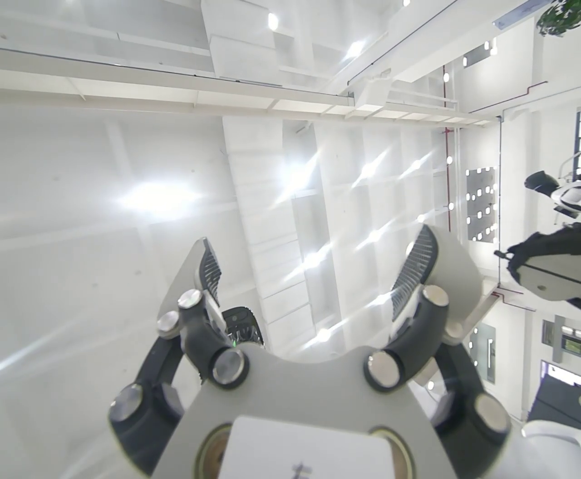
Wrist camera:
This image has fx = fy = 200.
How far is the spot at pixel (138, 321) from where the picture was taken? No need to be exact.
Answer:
2.4 metres
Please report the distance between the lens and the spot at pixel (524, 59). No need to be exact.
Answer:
4.3 metres
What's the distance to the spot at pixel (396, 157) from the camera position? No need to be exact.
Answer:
4.7 metres
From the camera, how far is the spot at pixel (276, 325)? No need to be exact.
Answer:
3.1 metres
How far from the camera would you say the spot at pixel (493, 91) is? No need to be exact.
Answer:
4.8 metres
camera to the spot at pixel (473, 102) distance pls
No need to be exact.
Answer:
5.1 metres
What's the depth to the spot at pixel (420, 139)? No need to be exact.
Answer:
5.0 metres
